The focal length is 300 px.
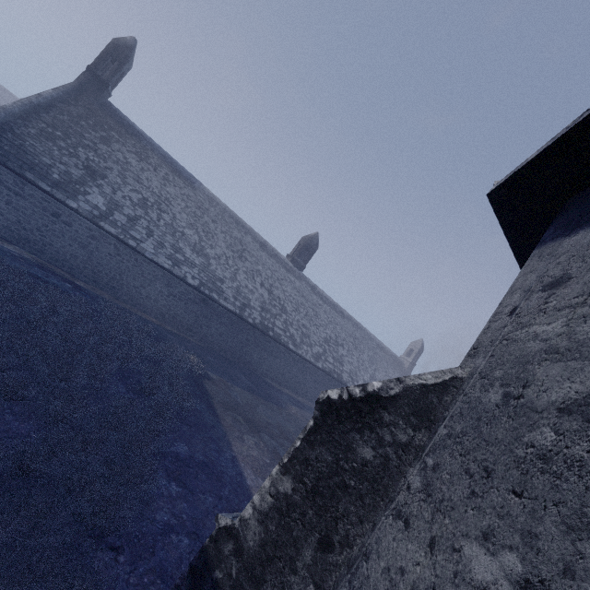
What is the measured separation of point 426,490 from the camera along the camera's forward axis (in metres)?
2.27

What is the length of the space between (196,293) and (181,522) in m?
13.6

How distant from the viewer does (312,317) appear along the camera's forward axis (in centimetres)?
2719

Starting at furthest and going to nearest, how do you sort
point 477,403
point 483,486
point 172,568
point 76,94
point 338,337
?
1. point 338,337
2. point 76,94
3. point 172,568
4. point 477,403
5. point 483,486

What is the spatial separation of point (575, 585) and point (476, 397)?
1412 millimetres

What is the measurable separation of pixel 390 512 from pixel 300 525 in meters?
0.97

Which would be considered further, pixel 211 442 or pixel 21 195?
pixel 21 195

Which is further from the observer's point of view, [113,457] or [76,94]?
[76,94]

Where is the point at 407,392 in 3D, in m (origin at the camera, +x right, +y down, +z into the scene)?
(1.13, 0.98, 2.98)

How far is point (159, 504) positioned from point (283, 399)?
47.2ft

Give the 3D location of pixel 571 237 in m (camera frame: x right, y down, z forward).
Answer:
(2.52, -0.52, 2.69)

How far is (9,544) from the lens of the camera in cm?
360

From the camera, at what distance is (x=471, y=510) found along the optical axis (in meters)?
1.78

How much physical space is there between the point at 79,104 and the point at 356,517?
23231 mm

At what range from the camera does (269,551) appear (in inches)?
117

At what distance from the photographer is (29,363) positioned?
7.01 meters

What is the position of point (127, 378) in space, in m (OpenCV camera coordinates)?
(-5.38, 2.68, 9.48)

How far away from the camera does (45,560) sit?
3.64m

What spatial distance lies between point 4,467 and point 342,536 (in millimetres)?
5072

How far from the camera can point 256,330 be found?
2083 cm

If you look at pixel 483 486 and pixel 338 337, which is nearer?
pixel 483 486

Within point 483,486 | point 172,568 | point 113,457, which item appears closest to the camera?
point 483,486

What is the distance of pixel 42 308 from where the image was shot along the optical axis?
9.31m
